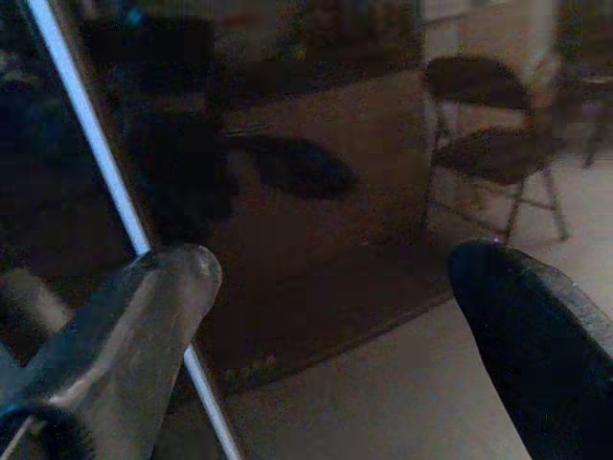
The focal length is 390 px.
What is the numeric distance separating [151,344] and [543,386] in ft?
0.218

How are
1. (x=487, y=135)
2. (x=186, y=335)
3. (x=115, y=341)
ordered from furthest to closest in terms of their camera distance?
(x=487, y=135)
(x=186, y=335)
(x=115, y=341)

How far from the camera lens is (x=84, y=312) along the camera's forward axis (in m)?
0.063

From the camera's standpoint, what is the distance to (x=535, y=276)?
0.072m

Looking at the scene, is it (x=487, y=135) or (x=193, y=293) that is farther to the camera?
(x=487, y=135)

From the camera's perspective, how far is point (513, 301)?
2.87 inches

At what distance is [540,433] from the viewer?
6.7 centimetres

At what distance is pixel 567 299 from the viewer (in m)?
0.066

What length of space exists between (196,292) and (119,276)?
1.9cm

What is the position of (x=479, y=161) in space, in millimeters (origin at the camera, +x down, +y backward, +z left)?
(-33, -197, -88)

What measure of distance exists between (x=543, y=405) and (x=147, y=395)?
0.219 feet

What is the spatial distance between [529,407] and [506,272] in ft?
0.081

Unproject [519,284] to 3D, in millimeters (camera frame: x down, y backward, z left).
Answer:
(11, -73, -40)

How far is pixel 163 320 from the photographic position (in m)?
0.069

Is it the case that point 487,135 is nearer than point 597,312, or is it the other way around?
point 597,312

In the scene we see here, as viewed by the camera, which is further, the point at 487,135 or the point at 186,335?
the point at 487,135

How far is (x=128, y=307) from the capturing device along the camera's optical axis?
2.47 inches

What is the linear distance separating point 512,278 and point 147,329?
0.068 meters

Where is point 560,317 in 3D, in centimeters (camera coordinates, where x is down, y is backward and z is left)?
(1.5, -6.4, -4.2)

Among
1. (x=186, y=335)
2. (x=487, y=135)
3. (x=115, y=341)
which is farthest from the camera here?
(x=487, y=135)

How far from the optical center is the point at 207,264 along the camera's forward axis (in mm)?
96

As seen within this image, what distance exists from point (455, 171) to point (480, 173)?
1.6 cm

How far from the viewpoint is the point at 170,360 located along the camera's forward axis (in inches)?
2.85
